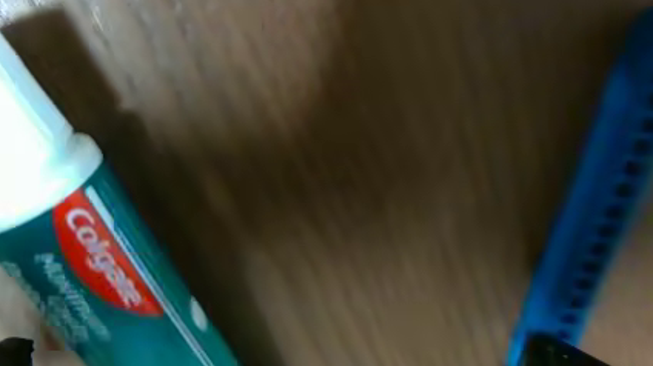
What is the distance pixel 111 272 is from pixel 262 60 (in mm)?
42

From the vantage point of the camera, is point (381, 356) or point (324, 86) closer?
point (324, 86)

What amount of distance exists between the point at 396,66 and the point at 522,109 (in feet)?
0.09

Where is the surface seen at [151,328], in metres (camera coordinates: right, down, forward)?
(-0.028, 0.023, 0.077)

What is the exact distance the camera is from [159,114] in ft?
0.27

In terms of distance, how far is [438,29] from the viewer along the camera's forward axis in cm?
9.0

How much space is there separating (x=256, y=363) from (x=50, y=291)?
0.05 meters

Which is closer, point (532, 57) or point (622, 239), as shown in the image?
point (532, 57)

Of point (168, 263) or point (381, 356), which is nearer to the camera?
point (168, 263)

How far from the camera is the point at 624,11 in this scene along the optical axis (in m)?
0.10

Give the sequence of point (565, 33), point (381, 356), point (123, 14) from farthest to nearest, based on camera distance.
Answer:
point (381, 356)
point (565, 33)
point (123, 14)

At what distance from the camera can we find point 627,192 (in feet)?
0.36

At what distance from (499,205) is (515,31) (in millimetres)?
35

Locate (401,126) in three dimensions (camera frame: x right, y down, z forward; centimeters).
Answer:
(1.3, -1.0, 9.5)

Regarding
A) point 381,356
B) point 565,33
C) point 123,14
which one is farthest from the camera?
point 381,356

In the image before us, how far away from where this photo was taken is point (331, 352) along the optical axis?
113 mm

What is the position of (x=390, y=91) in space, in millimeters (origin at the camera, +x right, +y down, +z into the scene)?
(11, -16, 92)

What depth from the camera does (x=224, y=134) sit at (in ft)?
0.28

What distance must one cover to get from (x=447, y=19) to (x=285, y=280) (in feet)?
0.19

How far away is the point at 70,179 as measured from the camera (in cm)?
6.4

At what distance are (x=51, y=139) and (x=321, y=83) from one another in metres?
0.04

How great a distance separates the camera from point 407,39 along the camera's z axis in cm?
8.9

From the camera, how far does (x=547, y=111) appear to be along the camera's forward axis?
0.336 feet
